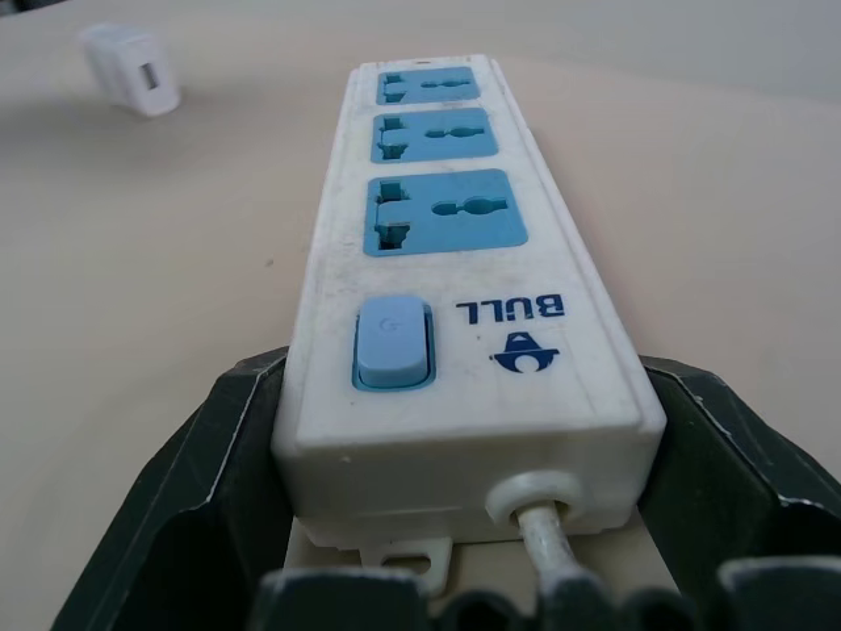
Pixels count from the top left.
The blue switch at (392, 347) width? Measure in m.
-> 0.011m
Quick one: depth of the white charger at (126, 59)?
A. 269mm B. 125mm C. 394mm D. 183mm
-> A. 269mm
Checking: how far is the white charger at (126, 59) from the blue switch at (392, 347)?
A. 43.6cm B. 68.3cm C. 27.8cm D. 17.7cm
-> C. 27.8cm
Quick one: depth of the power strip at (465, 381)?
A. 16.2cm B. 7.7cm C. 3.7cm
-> B. 7.7cm
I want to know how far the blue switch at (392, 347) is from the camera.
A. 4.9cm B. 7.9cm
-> B. 7.9cm
